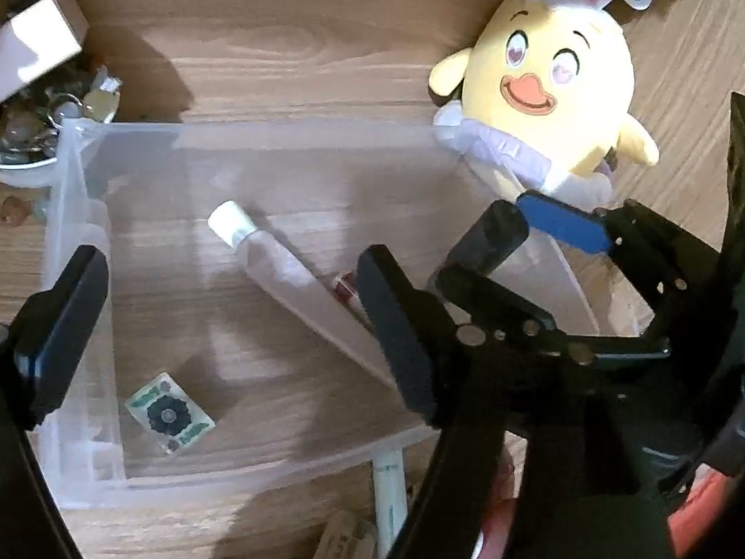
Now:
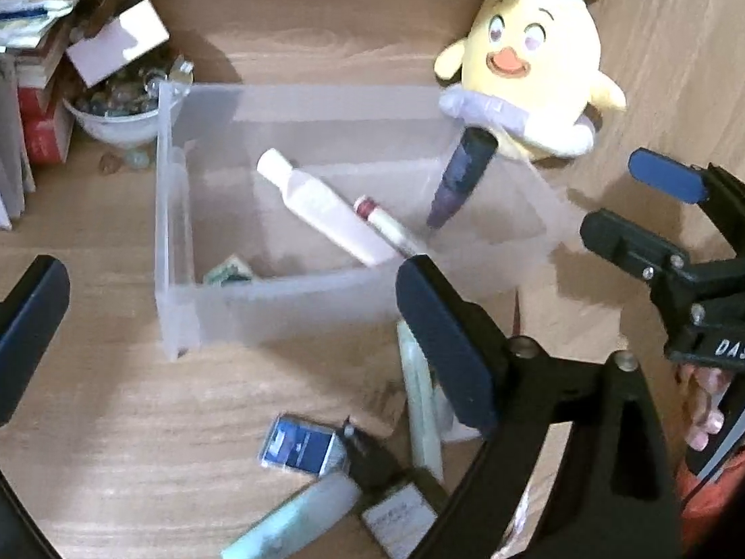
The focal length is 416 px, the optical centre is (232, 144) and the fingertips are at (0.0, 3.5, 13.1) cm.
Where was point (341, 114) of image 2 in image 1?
[319, 157]
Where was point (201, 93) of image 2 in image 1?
[121, 134]
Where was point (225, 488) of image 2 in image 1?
out of view
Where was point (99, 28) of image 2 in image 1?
out of view
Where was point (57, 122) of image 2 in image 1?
out of view
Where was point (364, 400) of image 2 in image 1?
[326, 549]
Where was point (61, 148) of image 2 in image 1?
out of view
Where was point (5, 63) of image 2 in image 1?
out of view
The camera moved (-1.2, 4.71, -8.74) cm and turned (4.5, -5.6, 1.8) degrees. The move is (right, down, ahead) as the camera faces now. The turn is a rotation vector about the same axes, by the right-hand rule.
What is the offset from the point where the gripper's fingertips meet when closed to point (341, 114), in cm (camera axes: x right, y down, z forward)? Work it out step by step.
In image 1: (319, 157)
Lens distortion: small
Corrected for the turn = (319, 157) rotated by (-4.5, 5.6, -1.8) degrees = (364, 187)
Parallax in y = 187 - 114 = 73 px
Pixels from centre = 187 - 144 = 43 px
Depth = (focal length * move down - pixels from centre * move ahead) / parallax = (416 * 4.71 - 43 * (-8.74)) / 73 = (1959.36 - (-375.82)) / 73 = 2335.18 / 73 = 32.0 cm
Right of the camera ≈ 8.6 cm
Down from the camera ≈ -2.4 cm
Offset = (right, down, depth) - fingertips = (8.6, -2.4, 32.0) - (0.0, 3.5, 13.1) = (8.6, -5.9, 18.9) cm
Would the fingertips close on that exact spot? no
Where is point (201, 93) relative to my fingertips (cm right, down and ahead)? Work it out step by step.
In image 1: (121, 134)
Lens distortion: small
Corrected for the turn = (121, 134) rotated by (-4.5, 5.6, -1.8) degrees = (164, 169)
Parallax in y = 169 - 93 = 76 px
Pixels from centre = 169 - 144 = 25 px
Depth = (focal length * move down - pixels from centre * move ahead) / parallax = (416 * 4.71 - 25 * (-8.74)) / 76 = (1959.36 - (-218.5)) / 76 = 2177.86 / 76 = 28.7 cm
Right of the camera = (x - centre x) * depth / focal length = (201 - 232) * 28.7 / 416 = -2.1 cm
Down from the camera = (y - centre y) * depth / focal length = (93 - 144) * 28.7 / 416 = -3.5 cm
Offset = (right, down, depth) - fingertips = (-2.1, -3.5, 28.7) - (0.0, 3.5, 13.1) = (-2.1, -7.0, 15.6) cm
Would the fingertips close on that exact spot? no
